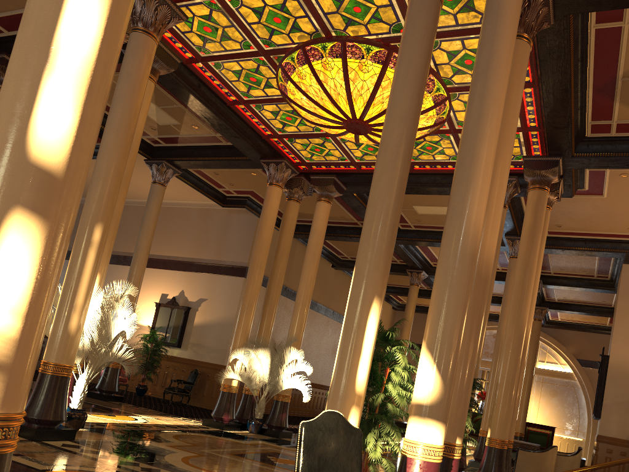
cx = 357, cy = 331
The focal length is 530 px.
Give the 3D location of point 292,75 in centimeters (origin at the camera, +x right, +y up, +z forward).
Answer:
(-108, 404, 846)

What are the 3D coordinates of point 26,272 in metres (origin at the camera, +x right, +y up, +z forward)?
(-1.20, 0.21, 1.93)

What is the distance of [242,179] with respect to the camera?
46.3 feet

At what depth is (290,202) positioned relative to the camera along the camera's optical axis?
12444 millimetres

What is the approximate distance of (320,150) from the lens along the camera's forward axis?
11507 millimetres

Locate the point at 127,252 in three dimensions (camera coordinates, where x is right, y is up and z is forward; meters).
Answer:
(-7.77, 2.66, 18.01)

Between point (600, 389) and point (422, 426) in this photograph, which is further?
point (600, 389)

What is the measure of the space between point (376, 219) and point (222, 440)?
5671 mm

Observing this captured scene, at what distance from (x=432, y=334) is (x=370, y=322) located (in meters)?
0.64

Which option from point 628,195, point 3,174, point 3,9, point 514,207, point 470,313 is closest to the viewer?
point 3,174

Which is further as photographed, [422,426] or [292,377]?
[292,377]

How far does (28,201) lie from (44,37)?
61cm

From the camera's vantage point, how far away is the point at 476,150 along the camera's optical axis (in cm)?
489

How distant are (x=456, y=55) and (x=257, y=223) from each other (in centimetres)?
969

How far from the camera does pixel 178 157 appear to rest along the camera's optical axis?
12.8 metres

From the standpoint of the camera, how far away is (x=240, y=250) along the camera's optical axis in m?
16.2

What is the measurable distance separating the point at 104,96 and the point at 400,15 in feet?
19.8

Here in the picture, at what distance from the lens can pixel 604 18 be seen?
21.2 ft

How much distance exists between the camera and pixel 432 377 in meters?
4.66

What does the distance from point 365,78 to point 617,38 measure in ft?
11.2

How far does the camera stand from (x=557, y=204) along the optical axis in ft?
39.5

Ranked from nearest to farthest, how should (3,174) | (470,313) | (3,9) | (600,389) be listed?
(3,174) < (470,313) < (3,9) < (600,389)

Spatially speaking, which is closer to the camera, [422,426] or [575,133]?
[422,426]
